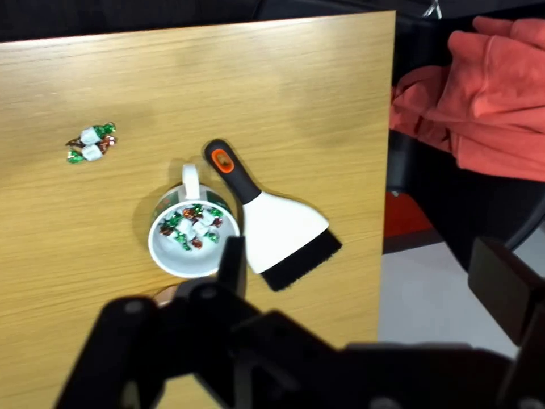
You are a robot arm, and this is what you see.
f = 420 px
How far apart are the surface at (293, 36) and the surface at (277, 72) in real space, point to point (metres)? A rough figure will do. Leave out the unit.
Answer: 0.05
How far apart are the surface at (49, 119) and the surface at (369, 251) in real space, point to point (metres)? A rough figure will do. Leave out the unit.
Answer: 0.56
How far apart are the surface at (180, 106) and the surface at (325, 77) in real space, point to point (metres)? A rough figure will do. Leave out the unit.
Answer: 0.21
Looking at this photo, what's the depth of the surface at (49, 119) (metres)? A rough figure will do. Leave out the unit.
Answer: 0.54
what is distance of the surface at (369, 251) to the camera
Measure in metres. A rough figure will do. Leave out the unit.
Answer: 0.77
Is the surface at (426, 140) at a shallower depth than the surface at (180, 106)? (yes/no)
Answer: no
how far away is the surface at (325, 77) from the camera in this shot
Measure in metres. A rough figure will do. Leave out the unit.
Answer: 0.60
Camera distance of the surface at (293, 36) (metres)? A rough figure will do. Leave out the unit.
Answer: 0.57
